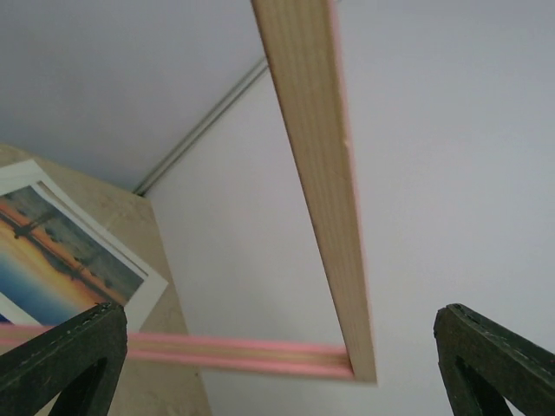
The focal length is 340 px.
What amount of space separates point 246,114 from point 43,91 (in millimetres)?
448

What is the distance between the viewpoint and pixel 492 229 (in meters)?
0.501

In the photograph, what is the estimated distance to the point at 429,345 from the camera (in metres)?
0.498

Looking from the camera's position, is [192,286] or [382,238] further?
[192,286]

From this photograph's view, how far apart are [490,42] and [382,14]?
0.808 ft

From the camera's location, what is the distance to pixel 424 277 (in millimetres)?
531

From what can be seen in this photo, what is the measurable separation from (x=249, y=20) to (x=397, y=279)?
655 mm

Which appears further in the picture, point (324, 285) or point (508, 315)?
point (324, 285)

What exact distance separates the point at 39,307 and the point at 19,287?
1.75 inches

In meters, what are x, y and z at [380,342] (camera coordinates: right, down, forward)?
(0.163, 0.217, 0.537)

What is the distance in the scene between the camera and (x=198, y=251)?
2.703ft

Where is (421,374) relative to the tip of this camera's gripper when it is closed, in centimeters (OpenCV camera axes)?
(21.0, 21.3, 39.6)

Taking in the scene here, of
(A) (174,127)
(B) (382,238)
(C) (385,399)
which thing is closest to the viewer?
(C) (385,399)

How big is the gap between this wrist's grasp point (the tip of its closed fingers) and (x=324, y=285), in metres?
0.540

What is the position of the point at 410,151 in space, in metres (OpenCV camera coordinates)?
(0.239, -0.099, 0.608)

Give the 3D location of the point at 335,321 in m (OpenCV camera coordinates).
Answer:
(0.099, 0.199, 0.586)

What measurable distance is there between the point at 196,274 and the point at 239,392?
27.9 cm

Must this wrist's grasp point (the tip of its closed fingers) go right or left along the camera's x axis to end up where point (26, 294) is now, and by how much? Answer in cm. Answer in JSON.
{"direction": "left", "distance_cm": 40.3}

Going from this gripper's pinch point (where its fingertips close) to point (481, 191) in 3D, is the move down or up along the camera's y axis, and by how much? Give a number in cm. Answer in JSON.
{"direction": "up", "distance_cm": 5.7}

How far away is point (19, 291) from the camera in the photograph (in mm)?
531

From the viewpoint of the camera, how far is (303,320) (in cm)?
62.0

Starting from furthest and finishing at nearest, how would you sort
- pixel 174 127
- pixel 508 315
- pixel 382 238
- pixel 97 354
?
pixel 174 127, pixel 382 238, pixel 508 315, pixel 97 354

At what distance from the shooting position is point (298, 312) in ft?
2.061

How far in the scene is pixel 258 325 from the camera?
2.188 ft

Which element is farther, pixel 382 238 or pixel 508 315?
pixel 382 238

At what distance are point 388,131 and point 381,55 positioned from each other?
0.184m

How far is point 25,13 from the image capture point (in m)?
0.610
